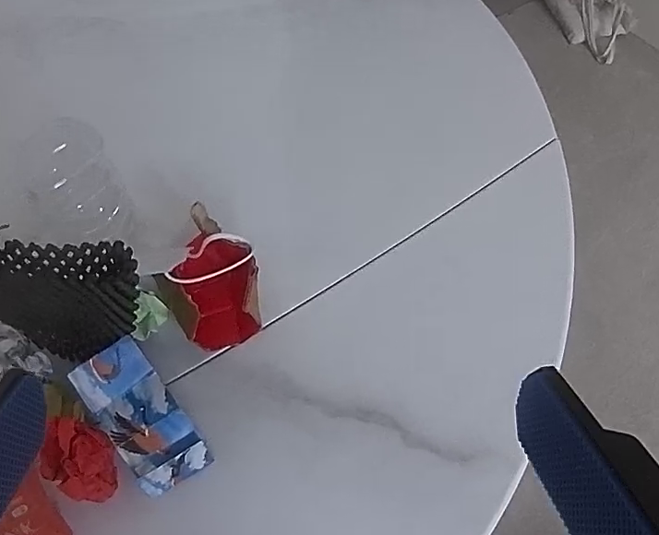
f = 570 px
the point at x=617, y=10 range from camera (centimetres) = 161
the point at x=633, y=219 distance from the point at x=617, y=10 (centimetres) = 81
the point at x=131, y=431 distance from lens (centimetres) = 32
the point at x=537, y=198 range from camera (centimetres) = 45
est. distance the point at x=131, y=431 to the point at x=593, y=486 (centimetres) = 30
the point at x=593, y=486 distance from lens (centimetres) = 8
